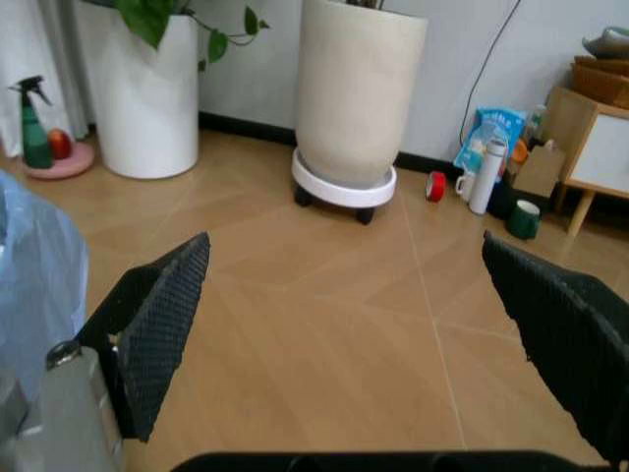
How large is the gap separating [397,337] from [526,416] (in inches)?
11.64

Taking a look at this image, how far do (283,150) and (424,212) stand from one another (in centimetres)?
67.7

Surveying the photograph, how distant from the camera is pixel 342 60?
0.91m

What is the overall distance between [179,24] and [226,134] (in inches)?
22.11

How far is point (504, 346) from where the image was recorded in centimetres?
82.5

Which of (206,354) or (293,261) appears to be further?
(293,261)

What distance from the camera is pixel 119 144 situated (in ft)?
3.59

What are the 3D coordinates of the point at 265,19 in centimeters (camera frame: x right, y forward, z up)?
(-19.7, 139.5, 73.0)

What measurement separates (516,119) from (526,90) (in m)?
0.16

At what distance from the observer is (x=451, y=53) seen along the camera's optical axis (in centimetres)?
137.2

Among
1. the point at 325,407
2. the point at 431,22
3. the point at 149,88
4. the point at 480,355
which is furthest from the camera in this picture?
the point at 431,22

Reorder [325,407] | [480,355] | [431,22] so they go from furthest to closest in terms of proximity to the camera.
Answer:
[431,22], [480,355], [325,407]

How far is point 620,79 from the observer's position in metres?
1.08

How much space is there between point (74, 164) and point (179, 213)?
1.461 feet

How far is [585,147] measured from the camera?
3.775 ft

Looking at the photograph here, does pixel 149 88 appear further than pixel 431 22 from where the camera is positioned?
No

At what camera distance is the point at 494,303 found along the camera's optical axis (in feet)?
3.09

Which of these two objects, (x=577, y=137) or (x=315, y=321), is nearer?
(x=315, y=321)

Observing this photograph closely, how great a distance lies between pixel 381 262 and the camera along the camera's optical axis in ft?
3.30

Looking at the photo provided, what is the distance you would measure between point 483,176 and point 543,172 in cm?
21.6

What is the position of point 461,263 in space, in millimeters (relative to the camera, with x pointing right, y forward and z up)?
(506, 1062, -58)

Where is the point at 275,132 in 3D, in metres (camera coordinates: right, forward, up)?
(-0.171, 1.562, 0.396)

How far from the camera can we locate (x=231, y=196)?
115.8 cm
